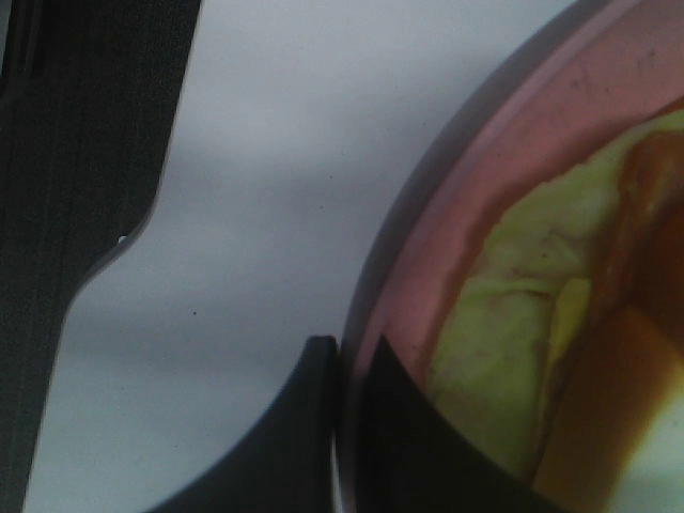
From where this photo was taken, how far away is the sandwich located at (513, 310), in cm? 12.6 cm, roughly.
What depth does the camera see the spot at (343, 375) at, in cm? Its depth is about 10.1 cm.
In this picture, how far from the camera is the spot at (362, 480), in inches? That's 3.8 in.
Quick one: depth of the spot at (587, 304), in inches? I'd say 5.1 in.
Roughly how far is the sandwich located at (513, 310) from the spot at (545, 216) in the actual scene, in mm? I get 23 mm.
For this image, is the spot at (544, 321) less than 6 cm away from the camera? no
